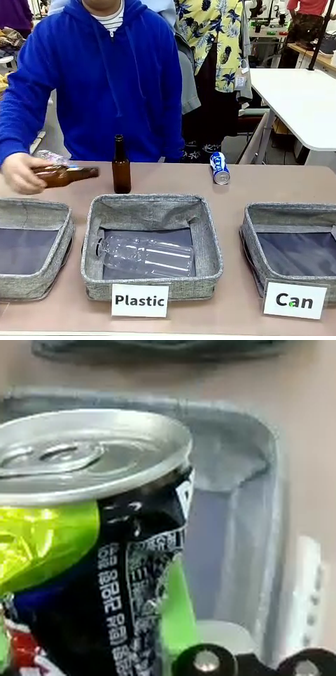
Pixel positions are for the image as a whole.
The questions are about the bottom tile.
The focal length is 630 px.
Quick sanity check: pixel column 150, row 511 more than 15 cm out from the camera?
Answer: no
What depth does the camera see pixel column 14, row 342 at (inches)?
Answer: 20.6 in
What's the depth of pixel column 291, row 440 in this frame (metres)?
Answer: 0.475 m
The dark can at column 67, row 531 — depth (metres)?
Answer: 0.106 m
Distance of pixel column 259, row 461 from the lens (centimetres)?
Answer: 45.8 cm
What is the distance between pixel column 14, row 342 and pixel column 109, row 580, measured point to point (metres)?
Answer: 0.459 m
